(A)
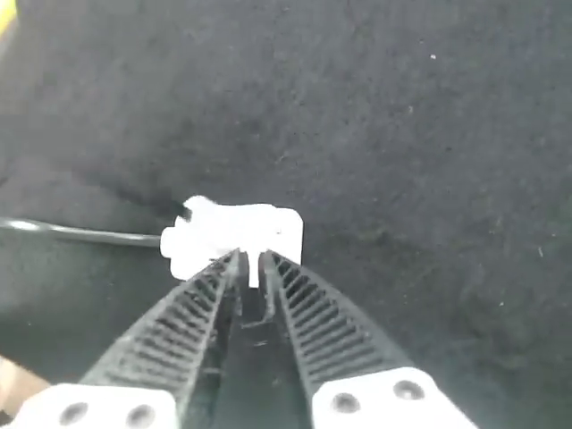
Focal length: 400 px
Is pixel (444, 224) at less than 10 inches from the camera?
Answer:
yes
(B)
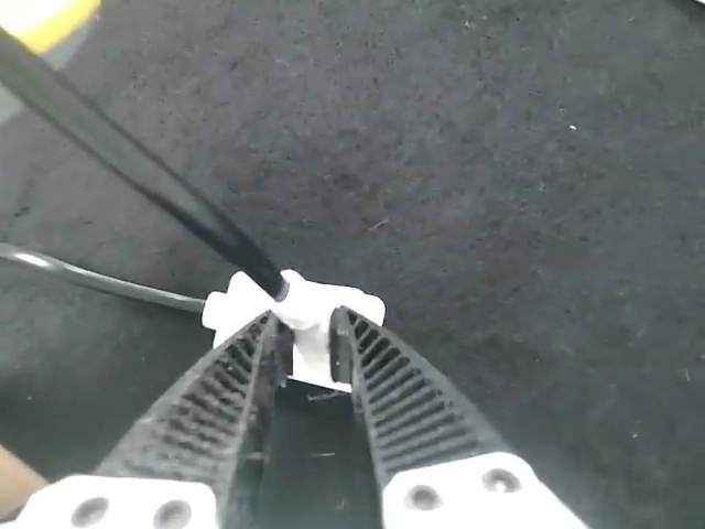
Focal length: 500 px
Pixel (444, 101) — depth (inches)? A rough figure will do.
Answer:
7 inches
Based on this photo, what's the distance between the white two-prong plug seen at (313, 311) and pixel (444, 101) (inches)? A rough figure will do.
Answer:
3 inches
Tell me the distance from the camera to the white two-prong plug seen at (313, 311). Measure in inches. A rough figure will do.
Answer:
5 inches
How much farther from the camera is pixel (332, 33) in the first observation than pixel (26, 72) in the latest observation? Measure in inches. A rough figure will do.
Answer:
4 inches
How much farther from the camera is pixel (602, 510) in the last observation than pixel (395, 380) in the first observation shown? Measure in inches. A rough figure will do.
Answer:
3 inches
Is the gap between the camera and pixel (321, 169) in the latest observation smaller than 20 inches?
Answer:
yes
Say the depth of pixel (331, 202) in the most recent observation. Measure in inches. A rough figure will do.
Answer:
7 inches
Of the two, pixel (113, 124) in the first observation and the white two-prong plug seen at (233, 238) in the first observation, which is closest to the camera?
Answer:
the white two-prong plug seen at (233, 238) in the first observation
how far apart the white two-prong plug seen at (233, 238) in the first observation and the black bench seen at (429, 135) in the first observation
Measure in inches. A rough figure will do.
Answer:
3 inches
